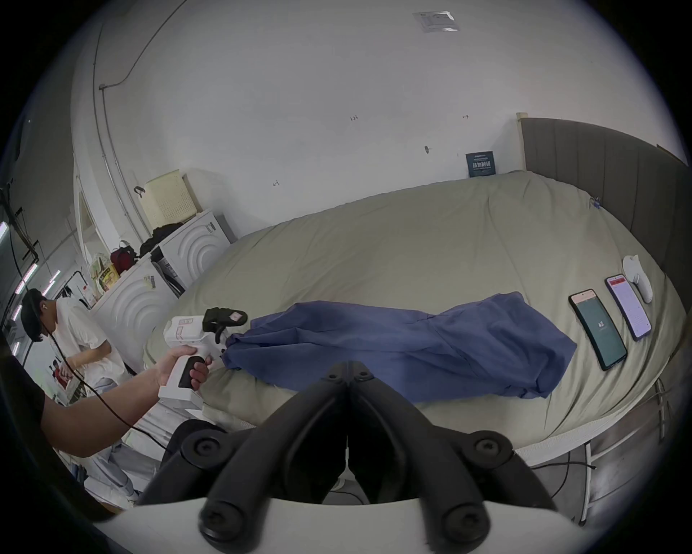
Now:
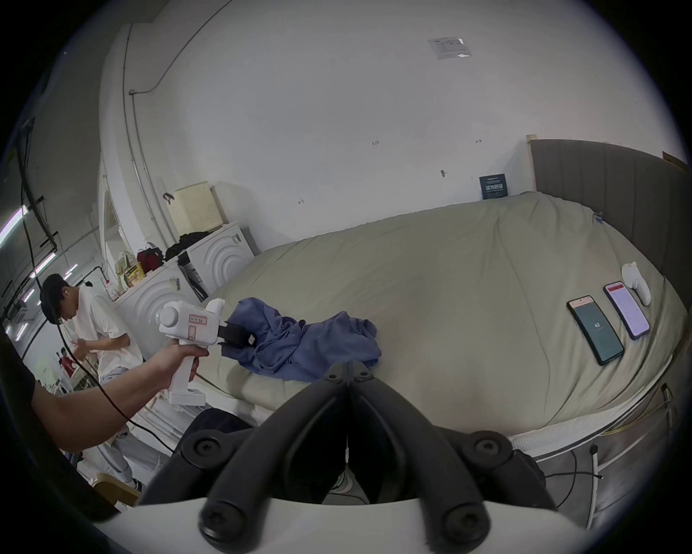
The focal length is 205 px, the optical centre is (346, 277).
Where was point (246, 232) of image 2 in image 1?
[220, 220]
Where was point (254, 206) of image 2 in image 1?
[228, 192]
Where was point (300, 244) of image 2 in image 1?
[277, 228]
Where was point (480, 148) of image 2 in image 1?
[467, 125]
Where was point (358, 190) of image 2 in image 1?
[336, 169]
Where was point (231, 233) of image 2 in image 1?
[205, 222]
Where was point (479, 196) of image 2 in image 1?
[465, 173]
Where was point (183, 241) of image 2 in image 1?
[157, 236]
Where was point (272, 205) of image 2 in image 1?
[246, 189]
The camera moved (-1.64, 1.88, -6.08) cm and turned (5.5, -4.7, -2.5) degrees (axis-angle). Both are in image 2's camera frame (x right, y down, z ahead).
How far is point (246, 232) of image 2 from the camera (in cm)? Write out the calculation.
Match in image 1: (220, 220)
Lens distortion: too large to triangulate
Depth by eye: about 173.8 cm
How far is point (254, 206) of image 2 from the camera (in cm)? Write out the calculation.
Match in image 1: (228, 192)
Lens distortion: too large to triangulate
Depth by eye: about 156.3 cm
